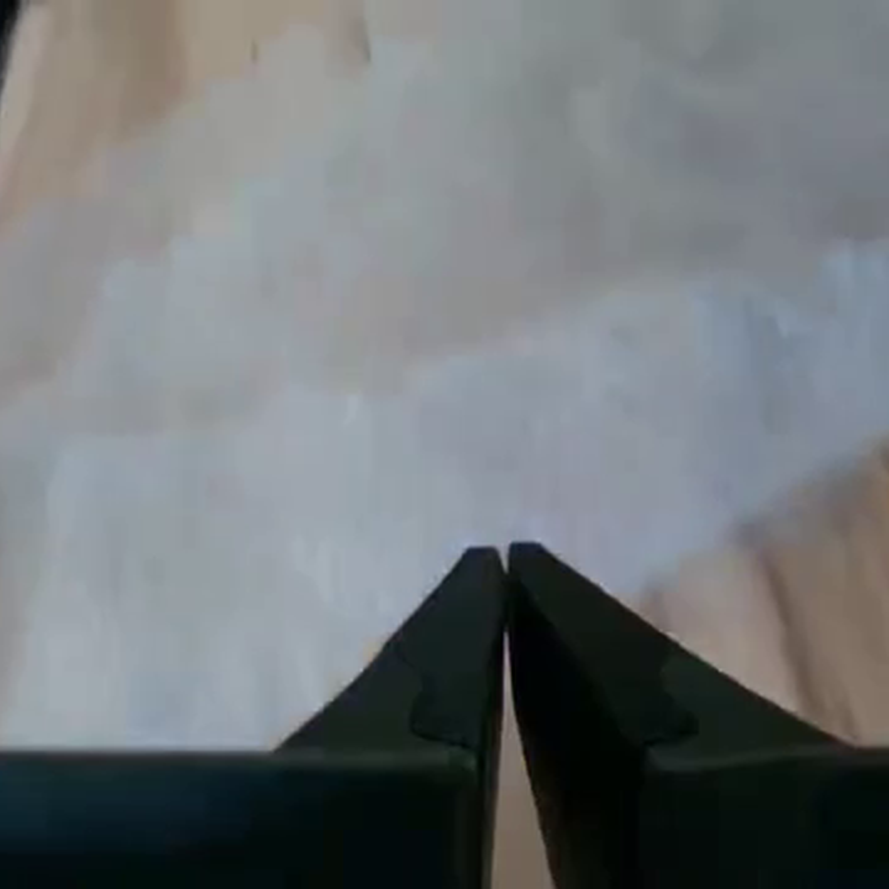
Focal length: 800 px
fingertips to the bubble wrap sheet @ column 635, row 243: 21 centimetres
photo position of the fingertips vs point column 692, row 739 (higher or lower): higher
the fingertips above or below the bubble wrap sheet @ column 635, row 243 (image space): below
